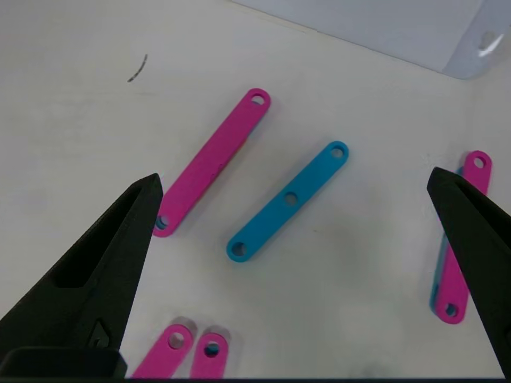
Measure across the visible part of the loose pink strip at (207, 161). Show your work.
Physical span ≈ 2.1 cm
Endpoints: (197, 153), (220, 171)
Span in pixels = √((220 - 197)² + (171 - 153)²) = 29 px
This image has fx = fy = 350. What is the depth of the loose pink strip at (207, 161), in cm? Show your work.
Depth = focal length × physical span / span in pixels = 350 × 2.1 / 29 = 25.3 cm
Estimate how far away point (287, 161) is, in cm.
25.9
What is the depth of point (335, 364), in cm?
22.6
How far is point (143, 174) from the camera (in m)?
0.245
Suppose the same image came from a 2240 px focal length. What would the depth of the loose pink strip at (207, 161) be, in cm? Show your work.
Depth = focal length × physical span / span in pixels = 2240 × 2.1 / 29 = 162.2 cm
